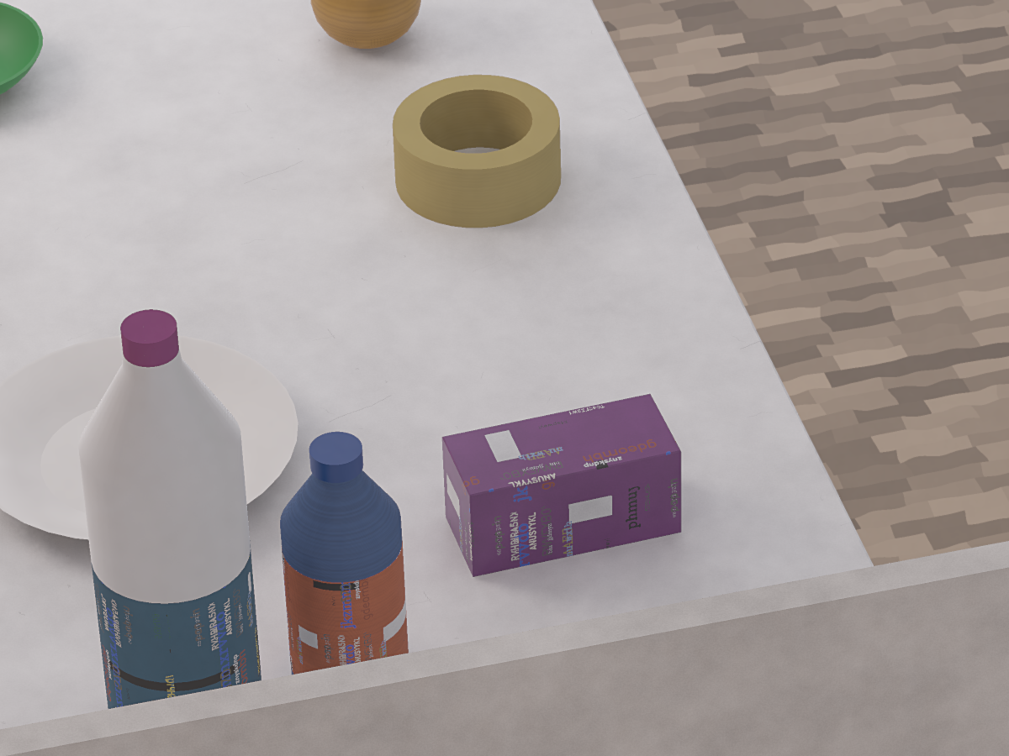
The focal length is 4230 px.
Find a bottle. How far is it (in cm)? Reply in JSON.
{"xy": [342, 563], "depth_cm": 237.6}
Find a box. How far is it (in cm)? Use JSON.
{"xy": [562, 485], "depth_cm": 252.0}
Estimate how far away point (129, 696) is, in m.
2.350
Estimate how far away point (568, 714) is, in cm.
217.9
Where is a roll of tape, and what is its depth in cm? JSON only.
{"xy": [480, 176], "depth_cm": 280.1}
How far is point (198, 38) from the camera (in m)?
3.018
